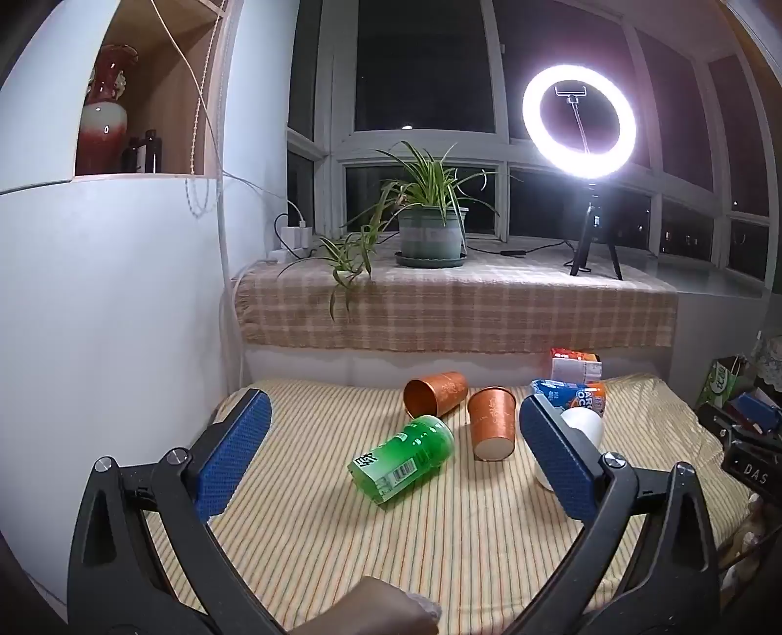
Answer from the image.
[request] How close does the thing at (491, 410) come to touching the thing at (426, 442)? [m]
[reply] 0.03
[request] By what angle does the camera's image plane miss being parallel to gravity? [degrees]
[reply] 20
